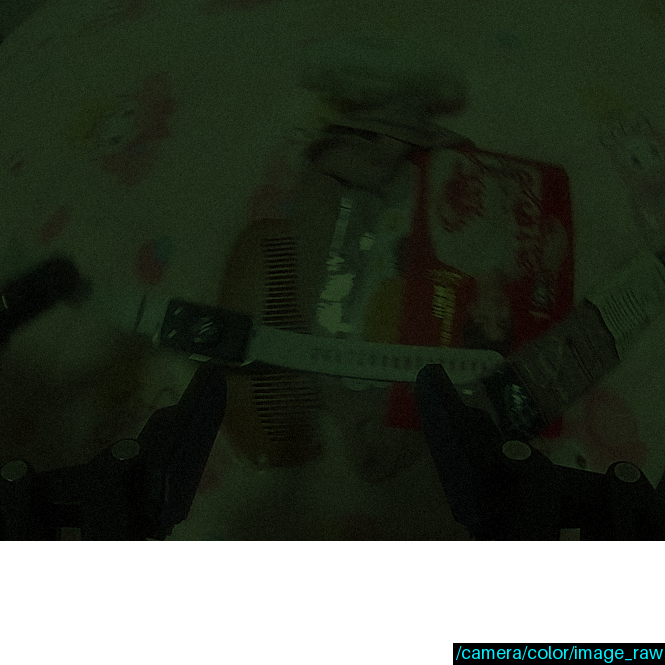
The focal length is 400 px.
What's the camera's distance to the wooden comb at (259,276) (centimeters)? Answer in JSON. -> {"result_cm": 18.9}
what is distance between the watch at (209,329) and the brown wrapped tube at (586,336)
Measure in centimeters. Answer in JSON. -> {"result_cm": 16.4}
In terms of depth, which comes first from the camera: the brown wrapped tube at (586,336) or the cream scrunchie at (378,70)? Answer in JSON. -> {"result": "brown wrapped tube"}
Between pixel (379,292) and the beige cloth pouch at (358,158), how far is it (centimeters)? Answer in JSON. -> {"result_cm": 7.2}
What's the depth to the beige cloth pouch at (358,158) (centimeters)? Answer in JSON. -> {"result_cm": 20.0}
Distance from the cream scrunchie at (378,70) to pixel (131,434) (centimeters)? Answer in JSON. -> {"result_cm": 22.6}
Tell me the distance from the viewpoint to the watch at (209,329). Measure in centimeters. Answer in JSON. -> {"result_cm": 16.6}
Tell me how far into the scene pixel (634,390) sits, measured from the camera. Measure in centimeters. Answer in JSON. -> {"result_cm": 14.6}
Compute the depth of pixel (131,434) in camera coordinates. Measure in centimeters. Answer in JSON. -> {"result_cm": 17.5}
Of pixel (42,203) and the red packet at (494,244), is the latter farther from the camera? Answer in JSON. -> {"result": false}
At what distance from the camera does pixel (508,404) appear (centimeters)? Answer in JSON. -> {"result_cm": 14.7}
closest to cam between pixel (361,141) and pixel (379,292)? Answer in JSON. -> {"result": "pixel (379,292)"}
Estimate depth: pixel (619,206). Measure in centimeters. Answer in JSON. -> {"result_cm": 17.9}
